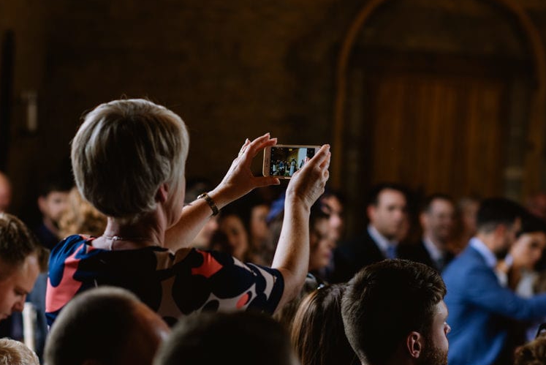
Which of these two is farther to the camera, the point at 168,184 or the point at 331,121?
the point at 331,121

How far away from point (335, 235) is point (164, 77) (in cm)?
417

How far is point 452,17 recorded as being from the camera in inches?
366

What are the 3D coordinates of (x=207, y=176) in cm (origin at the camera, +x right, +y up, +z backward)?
(-67, 6, -886)

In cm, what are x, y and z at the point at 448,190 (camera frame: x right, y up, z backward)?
(191, -9, -939)

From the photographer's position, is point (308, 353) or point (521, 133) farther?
point (521, 133)

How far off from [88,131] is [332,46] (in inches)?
301

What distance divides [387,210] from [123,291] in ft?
15.8

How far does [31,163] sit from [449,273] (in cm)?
508

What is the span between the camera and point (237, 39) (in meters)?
9.01

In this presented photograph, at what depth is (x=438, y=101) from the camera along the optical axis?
9.37m

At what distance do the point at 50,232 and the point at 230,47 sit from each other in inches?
161

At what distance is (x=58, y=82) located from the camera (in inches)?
345

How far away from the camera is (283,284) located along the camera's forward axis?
1.69 meters

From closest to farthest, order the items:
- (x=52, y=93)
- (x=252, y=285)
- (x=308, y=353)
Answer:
(x=252, y=285) < (x=308, y=353) < (x=52, y=93)

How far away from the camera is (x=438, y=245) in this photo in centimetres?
675

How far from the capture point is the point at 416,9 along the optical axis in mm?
9216

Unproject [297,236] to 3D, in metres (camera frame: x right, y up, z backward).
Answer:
(0.05, -0.11, -1.79)

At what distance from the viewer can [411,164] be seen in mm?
9318

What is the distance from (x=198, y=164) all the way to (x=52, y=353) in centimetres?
762

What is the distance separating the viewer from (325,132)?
361 inches

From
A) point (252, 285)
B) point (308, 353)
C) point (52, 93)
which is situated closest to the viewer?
point (252, 285)

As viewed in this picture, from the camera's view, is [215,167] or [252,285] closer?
[252,285]
